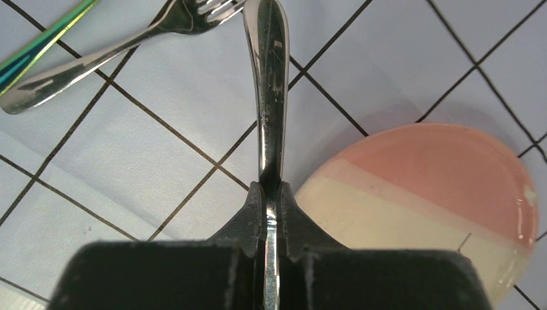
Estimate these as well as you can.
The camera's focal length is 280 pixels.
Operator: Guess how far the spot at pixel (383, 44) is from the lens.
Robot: About 0.172 meters from the camera.
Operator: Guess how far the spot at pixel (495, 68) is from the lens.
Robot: About 0.185 meters from the camera.
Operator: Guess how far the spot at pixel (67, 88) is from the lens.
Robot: About 0.162 meters from the camera.
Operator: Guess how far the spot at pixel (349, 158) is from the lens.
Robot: About 0.185 meters from the camera.
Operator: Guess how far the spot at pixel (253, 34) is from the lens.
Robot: About 0.123 meters from the camera.
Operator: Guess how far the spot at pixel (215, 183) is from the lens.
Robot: About 0.191 meters from the camera.
